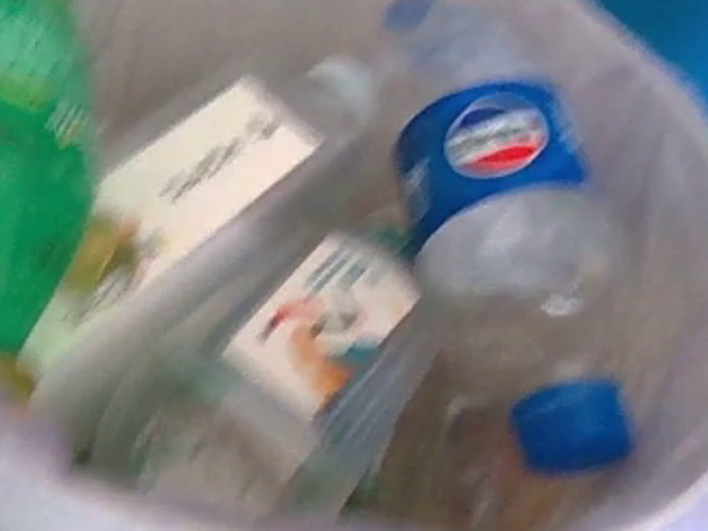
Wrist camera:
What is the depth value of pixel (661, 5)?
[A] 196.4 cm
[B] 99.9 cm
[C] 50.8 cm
[C] 50.8 cm
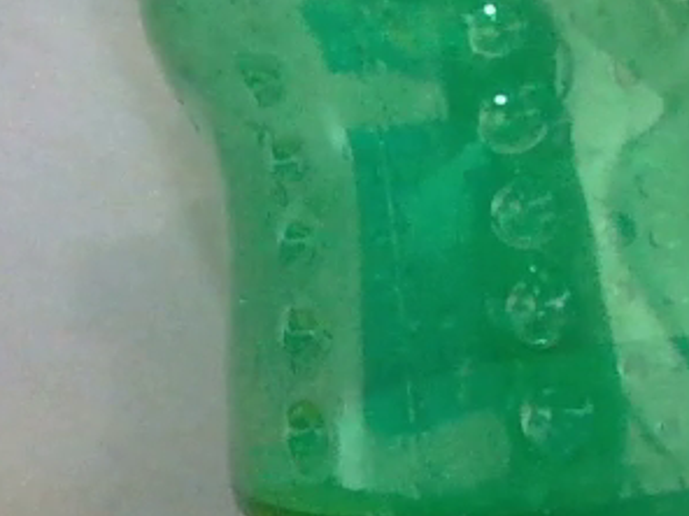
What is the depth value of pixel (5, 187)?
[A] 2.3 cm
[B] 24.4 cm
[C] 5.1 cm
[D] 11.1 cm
[D] 11.1 cm
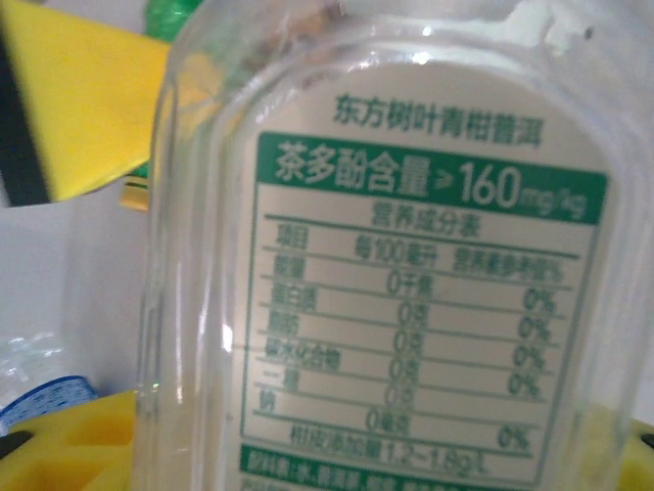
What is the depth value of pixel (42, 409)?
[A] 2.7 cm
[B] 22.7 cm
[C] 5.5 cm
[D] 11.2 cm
[B] 22.7 cm
